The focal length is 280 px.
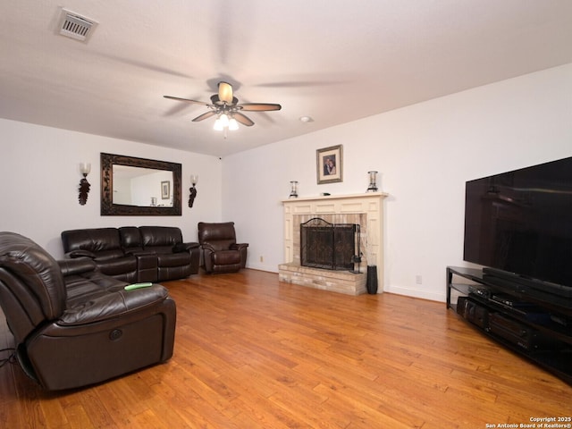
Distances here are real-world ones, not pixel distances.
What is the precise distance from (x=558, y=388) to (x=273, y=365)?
73.6 inches

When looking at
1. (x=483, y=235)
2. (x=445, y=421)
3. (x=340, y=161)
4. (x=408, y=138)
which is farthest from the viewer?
(x=340, y=161)

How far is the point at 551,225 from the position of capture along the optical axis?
2.12 meters

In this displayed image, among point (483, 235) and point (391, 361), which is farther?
point (483, 235)

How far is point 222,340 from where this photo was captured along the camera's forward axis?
2494 millimetres

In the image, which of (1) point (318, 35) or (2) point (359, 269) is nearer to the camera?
(1) point (318, 35)

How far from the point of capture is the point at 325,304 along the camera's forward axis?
3527 millimetres

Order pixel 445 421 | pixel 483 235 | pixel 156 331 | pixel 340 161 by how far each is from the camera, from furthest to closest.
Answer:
pixel 340 161 → pixel 483 235 → pixel 156 331 → pixel 445 421

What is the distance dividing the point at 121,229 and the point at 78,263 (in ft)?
6.19

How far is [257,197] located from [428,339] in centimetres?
426

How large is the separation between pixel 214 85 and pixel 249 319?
262 centimetres

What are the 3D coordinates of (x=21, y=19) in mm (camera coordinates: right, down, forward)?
(-1991, -1467, 2078)

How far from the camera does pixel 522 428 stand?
145cm

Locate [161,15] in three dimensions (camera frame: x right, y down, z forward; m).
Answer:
(-0.93, -1.48, 2.06)

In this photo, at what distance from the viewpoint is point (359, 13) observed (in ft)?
6.70

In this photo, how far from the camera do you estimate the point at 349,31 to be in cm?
224

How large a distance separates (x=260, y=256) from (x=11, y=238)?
4.39 m

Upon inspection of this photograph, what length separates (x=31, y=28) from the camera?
2.18 meters

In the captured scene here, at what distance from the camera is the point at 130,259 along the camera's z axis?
446cm

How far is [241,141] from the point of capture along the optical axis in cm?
550

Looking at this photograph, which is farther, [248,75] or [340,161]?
[340,161]

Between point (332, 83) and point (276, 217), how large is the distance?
302cm

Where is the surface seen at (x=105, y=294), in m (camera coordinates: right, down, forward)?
(-1.38, 0.61, 2.11)
